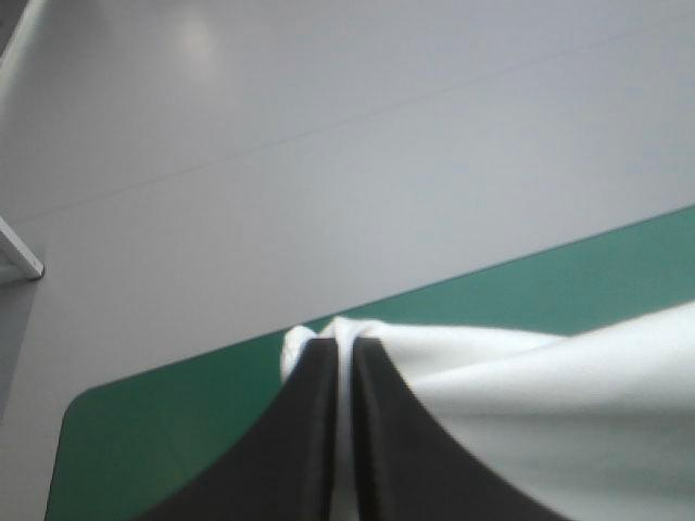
As for the surface at 344,281 and the surface at 121,481, the farther away is the surface at 344,281.
Of the surface at 59,493 and the surface at 485,220, the one nearer the lens is the surface at 59,493.
In this image, the depth of the surface at 586,271 is roughly 25.5 inches.
From where the picture was taken, the surface at 554,326 is about 23.8 inches away.
